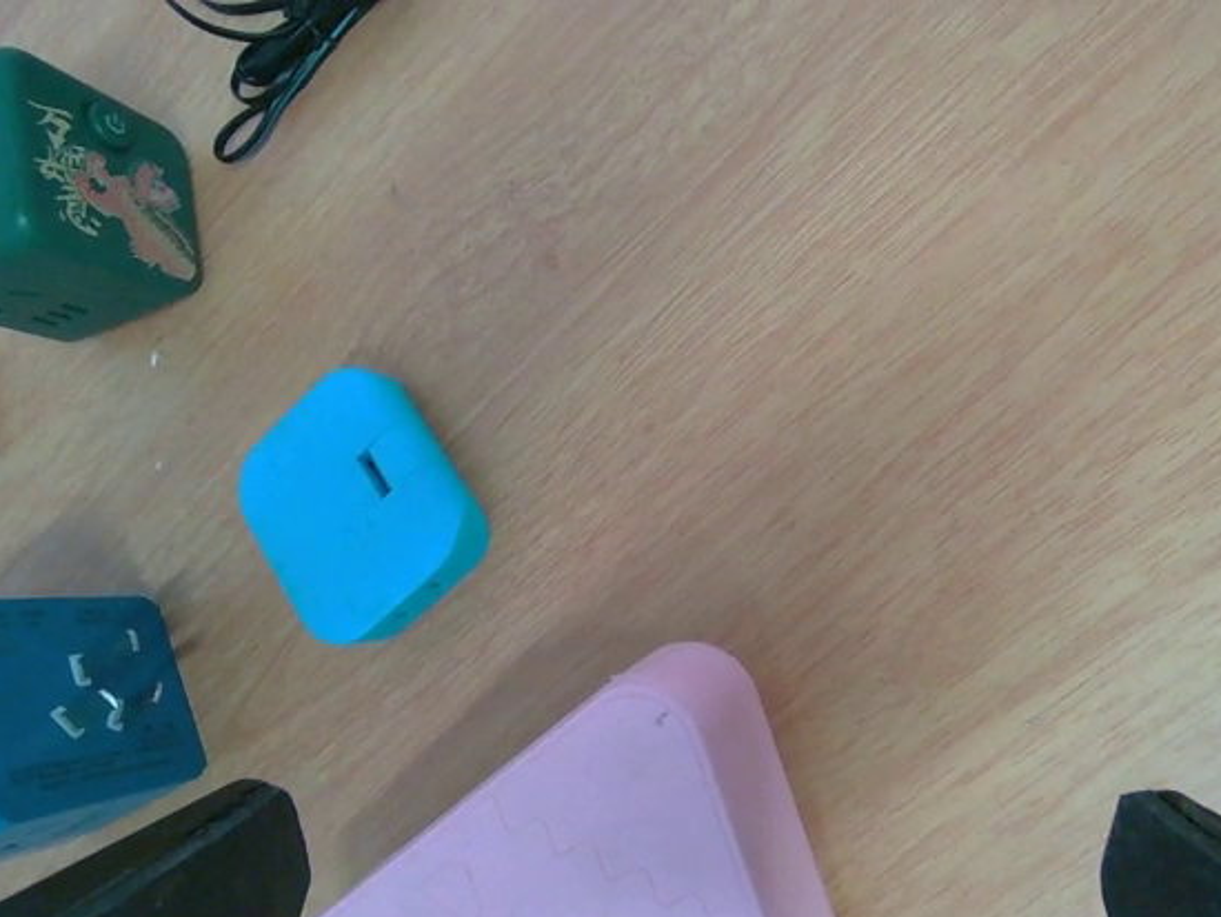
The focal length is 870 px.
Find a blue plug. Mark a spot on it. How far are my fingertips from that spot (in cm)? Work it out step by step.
Where the fingertips would meet: at (704, 834), depth ≈ 9.5 cm
Blue plug: at (362, 516), depth ≈ 22.7 cm
Ahead = object depth - fingertip depth = 22.7 - 9.5 = 13.2 cm
Right of the fingertips ≈ -8.9 cm
Down from the fingertips ≈ -3.6 cm
Total distance = √(ahead² + right² + down²) = √(13.2² + (-8.9)² + (-3.6)²) = 16.3 cm
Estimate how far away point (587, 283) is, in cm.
22.7
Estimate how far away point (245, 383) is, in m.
0.264
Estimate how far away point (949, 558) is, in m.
0.194
